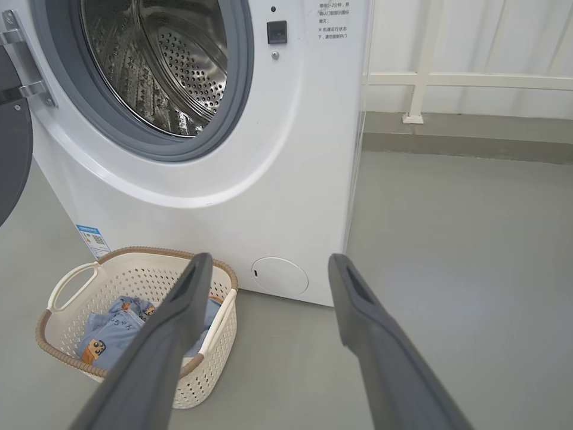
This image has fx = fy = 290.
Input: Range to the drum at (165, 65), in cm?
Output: It's about 67.6 centimeters away.
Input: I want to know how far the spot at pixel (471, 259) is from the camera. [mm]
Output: I'd say 657 millimeters.
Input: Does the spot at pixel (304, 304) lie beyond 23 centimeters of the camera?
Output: yes
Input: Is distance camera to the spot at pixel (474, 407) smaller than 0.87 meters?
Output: yes
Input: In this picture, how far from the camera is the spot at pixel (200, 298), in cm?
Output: The camera is 8.1 centimeters from the spot at pixel (200, 298).
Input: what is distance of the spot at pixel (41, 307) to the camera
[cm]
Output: 57.8 centimeters from the camera.
